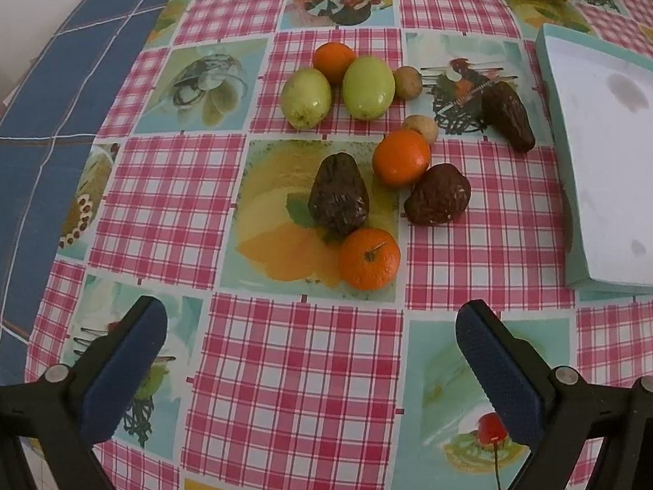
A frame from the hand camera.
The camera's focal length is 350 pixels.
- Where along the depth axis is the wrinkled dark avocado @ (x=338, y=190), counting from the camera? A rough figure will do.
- Roughly 8 inches
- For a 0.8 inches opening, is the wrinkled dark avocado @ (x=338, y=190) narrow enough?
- No
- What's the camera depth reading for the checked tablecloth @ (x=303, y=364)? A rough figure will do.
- Roughly 8 inches
